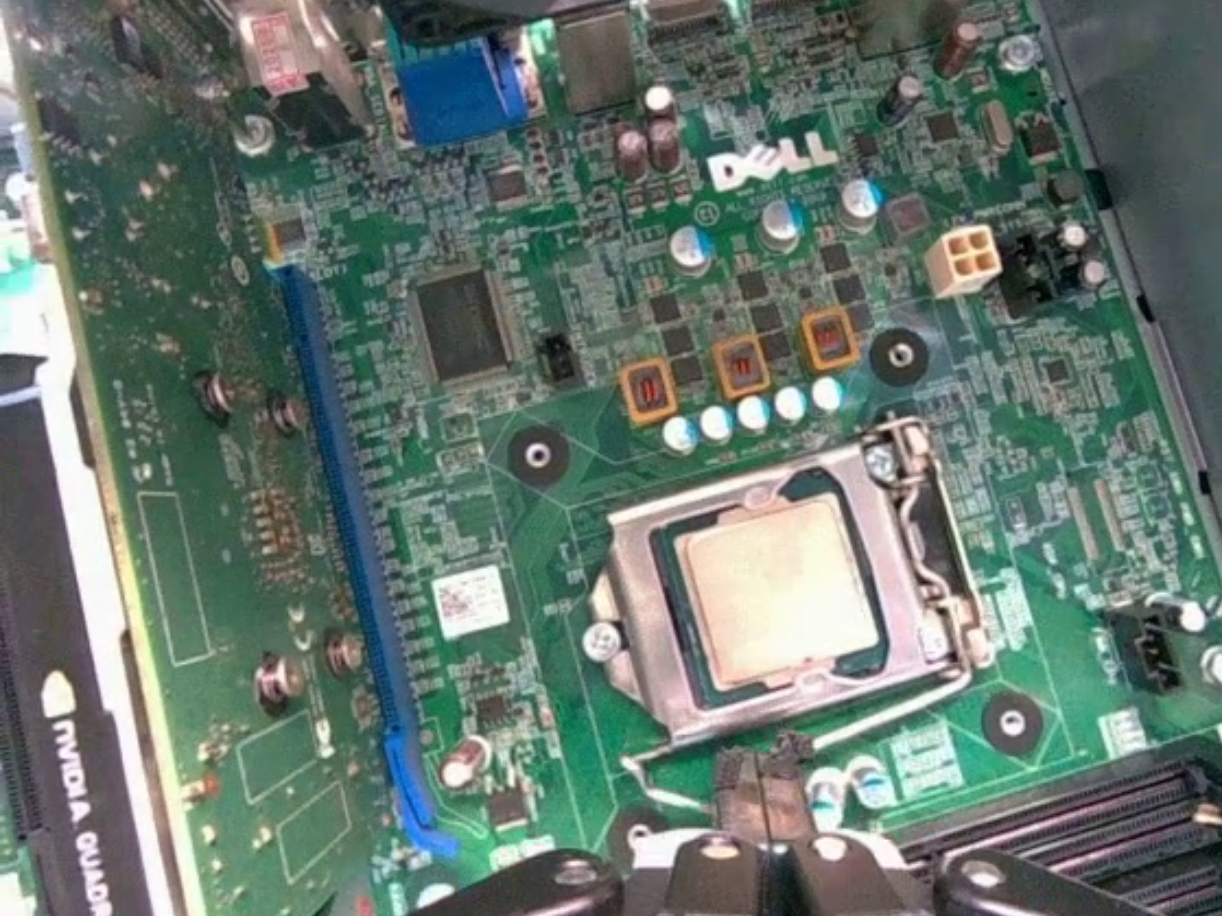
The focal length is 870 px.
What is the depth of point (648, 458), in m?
0.171
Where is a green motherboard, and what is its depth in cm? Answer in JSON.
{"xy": [492, 278], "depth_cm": 17.3}
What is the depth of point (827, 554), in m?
0.165
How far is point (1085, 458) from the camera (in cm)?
17.5
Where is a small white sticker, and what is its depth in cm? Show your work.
Position in the image: (468, 595)
Opposite edges: (438, 610), (503, 592)
Span in pixels = sqrt((503 - 438)^2 + (610 - 592)^2) = 67 px
Physical span ≈ 1.3 cm
Depth = focal length * physical span / span in pixels = 870 * 1.3 / 67 = 16.9 cm
